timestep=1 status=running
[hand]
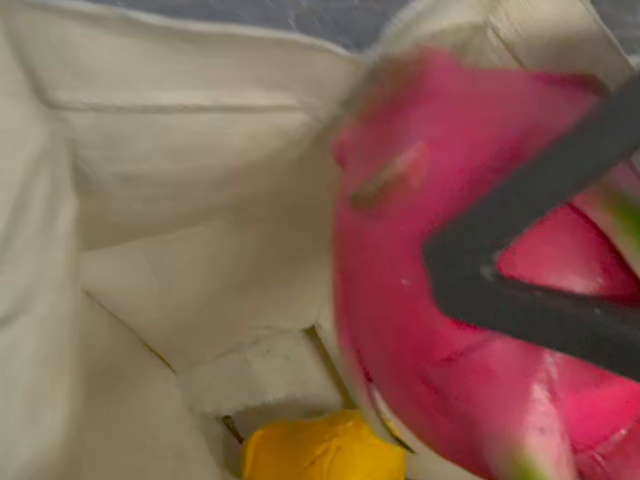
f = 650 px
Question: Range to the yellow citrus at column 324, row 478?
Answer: about 312 millimetres

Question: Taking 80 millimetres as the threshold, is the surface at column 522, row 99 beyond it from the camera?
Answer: yes

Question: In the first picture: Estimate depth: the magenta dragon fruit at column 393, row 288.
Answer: about 140 millimetres

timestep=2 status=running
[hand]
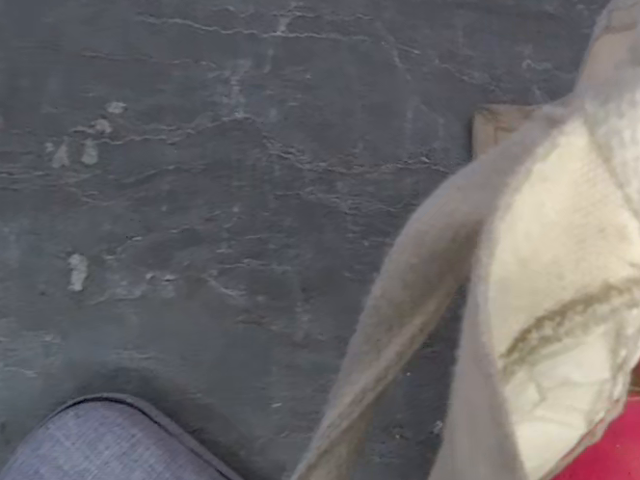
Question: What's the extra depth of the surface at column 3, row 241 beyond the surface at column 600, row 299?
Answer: about 230 millimetres

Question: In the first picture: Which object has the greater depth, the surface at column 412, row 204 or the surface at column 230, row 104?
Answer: the surface at column 230, row 104

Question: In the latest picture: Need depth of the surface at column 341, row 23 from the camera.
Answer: about 349 millimetres

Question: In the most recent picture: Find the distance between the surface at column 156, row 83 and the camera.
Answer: about 337 millimetres

